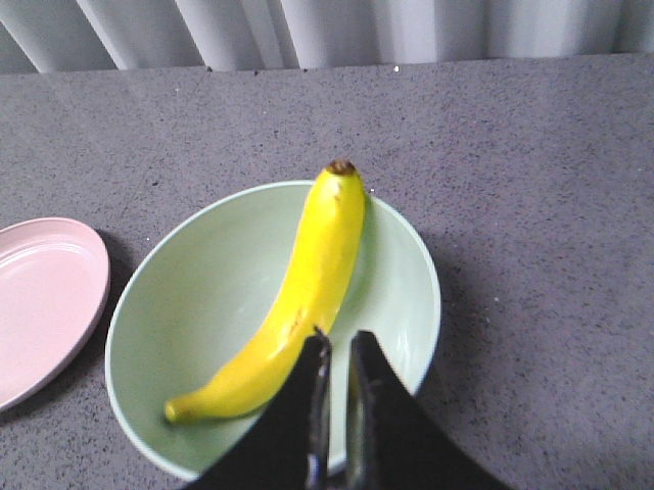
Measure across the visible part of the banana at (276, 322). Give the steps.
Actual span: about 16.6 cm
Edges: (213, 417), (364, 192)
Span in the image = sqrt((364 - 213)^2 + (417 - 192)^2) = 271 px
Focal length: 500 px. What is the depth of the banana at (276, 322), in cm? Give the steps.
Distance = focal length * actual span / span in the image = 500 * 16.6 / 271 = 30.6 cm
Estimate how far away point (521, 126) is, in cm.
47.2
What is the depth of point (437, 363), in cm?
34.4
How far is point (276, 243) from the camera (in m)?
0.37
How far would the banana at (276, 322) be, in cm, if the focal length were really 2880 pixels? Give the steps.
Distance = focal length * actual span / span in the image = 2880 * 16.6 / 271 = 176.4 cm
